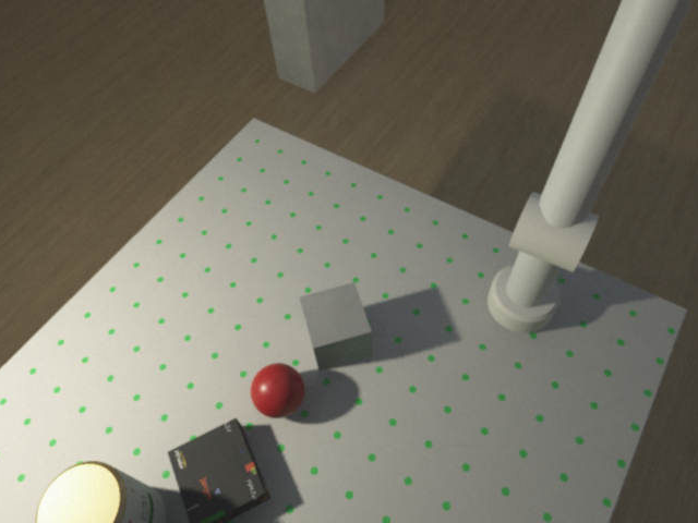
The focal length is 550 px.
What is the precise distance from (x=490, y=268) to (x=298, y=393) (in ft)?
0.93

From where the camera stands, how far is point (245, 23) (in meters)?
2.14

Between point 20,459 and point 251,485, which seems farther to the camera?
point 20,459

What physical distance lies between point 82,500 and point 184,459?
0.11 metres

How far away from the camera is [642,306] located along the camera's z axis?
63.3cm

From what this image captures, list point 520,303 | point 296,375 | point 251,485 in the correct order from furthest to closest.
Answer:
point 520,303 → point 296,375 → point 251,485

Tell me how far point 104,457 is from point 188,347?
0.465 feet

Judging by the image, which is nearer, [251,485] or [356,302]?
[251,485]

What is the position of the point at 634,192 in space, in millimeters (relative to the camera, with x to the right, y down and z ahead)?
(829, -200, 1593)

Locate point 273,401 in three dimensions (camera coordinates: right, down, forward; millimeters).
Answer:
(-75, 140, 544)

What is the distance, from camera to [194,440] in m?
0.55

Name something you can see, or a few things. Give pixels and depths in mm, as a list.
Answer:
- block [337, 326]: 570 mm
- ball [277, 390]: 544 mm
- box [218, 475]: 528 mm

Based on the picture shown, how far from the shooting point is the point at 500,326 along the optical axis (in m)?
0.63

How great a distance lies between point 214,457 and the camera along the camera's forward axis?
0.54m

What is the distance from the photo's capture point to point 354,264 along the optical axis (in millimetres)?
685

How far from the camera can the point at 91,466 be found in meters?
0.46

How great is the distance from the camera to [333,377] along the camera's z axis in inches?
23.86

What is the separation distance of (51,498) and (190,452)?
0.13 metres
